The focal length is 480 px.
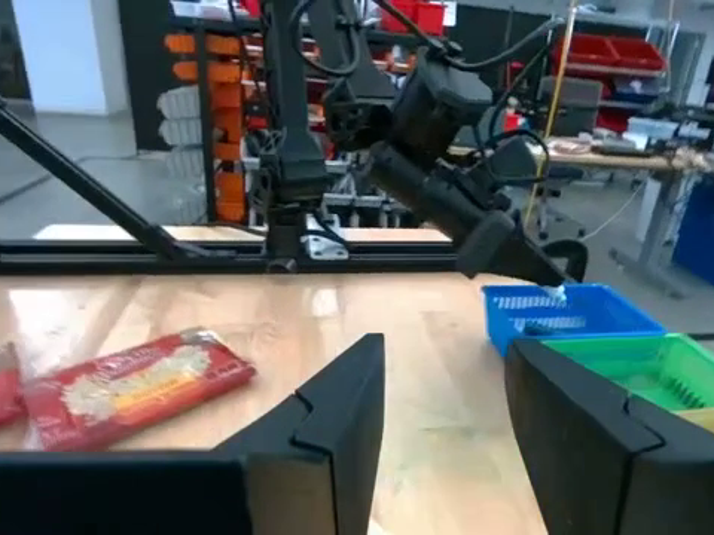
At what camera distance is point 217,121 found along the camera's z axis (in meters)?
2.564

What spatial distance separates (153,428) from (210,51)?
2.410 metres

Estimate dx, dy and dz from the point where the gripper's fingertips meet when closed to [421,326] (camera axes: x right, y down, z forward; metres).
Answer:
(0.054, 0.047, 0.432)

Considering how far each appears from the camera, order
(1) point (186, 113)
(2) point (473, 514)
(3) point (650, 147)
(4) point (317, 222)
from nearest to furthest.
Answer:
1. (2) point (473, 514)
2. (4) point (317, 222)
3. (3) point (650, 147)
4. (1) point (186, 113)

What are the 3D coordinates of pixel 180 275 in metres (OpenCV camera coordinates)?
(-0.222, 0.010, 0.631)

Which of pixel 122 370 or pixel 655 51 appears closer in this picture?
pixel 122 370

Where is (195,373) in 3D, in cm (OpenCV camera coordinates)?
(-13.4, 8.9, 41.5)

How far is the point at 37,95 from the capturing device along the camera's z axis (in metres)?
4.629

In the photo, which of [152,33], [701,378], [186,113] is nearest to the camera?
[701,378]

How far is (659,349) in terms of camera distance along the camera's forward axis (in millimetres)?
431

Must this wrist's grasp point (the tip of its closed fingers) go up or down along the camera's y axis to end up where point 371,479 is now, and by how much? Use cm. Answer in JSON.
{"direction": "down", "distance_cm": 1.9}

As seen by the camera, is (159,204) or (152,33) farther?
(152,33)

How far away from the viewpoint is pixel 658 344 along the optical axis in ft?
1.403

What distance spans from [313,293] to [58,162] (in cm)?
31.7

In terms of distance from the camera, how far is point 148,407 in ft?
1.243

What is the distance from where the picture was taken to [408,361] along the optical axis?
0.475m

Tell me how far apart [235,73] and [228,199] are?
66.6 cm

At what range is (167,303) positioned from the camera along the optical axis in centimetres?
56.0

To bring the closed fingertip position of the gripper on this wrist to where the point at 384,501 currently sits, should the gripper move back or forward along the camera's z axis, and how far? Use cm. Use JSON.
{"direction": "forward", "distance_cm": 21.4}

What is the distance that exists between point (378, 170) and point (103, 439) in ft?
0.981

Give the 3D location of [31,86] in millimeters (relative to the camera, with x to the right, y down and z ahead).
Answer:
(-2931, -1639, 4591)

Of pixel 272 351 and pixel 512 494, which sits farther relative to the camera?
pixel 272 351

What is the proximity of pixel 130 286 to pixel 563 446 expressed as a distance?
1.991ft

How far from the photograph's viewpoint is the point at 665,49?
14.337 ft

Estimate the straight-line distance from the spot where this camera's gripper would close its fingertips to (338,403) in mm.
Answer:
43

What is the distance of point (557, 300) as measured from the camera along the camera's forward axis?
0.526 meters

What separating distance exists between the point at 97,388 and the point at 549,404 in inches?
15.64
